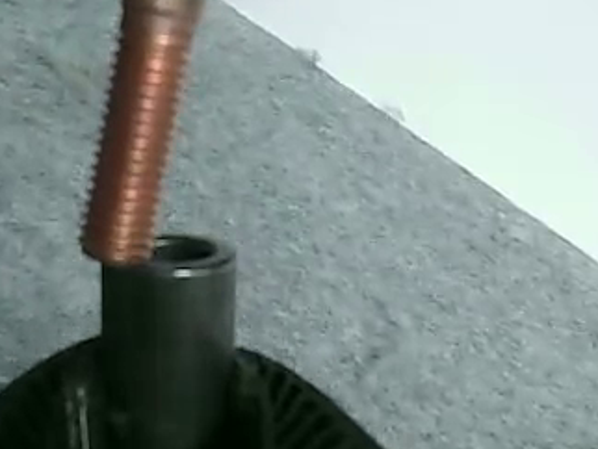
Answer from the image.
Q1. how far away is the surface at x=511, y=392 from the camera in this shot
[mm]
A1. About 345 mm.

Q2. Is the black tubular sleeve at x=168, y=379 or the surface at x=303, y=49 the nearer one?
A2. The black tubular sleeve at x=168, y=379.

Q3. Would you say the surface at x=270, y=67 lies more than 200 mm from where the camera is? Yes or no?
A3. Yes.

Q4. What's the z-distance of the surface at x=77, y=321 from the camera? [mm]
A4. About 269 mm.

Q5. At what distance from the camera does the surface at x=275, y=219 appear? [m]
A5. About 0.364 m.

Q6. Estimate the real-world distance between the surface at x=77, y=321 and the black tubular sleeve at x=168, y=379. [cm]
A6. About 16.4 cm.

